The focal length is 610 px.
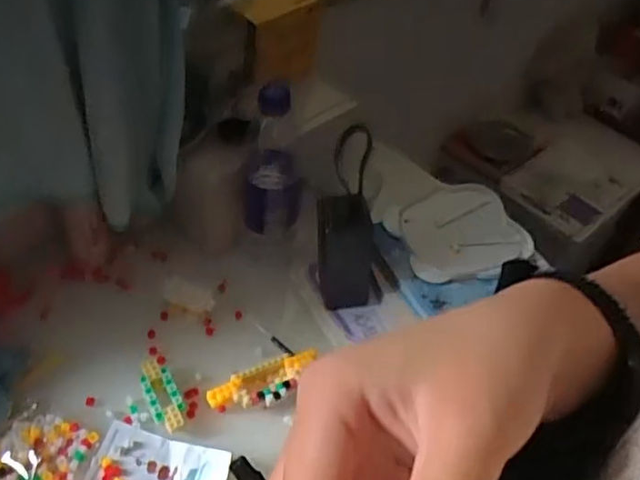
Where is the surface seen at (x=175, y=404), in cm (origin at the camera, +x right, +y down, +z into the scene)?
(-13.3, 15.2, 55.7)

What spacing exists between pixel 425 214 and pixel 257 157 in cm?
22.6

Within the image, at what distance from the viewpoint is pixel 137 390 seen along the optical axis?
0.576 m

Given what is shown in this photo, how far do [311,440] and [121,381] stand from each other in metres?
0.459

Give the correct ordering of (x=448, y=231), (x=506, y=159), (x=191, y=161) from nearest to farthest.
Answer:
(x=191, y=161), (x=448, y=231), (x=506, y=159)

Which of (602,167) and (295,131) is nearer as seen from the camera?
(295,131)

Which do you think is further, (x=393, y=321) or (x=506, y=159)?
(x=506, y=159)

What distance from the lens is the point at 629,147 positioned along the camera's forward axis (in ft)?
5.124

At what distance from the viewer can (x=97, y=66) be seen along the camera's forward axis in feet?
1.846

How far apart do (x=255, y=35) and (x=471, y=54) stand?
2.597 ft

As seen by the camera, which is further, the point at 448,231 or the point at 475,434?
the point at 448,231

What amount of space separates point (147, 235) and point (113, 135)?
0.126m

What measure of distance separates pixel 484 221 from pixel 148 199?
1.296 feet

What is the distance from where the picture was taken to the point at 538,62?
4.955ft

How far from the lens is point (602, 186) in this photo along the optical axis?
1.418 m

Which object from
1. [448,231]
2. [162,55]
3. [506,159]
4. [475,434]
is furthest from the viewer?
[506,159]

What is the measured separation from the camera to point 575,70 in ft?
5.116

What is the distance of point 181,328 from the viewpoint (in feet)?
2.084

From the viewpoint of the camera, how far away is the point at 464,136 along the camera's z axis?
4.633 feet

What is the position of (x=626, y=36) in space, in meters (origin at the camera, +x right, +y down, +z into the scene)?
(0.788, -0.524, 1.622)

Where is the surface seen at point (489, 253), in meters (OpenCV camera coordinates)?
(0.194, 0.015, 0.717)

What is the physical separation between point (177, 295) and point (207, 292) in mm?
32

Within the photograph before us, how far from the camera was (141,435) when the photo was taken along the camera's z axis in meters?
0.547
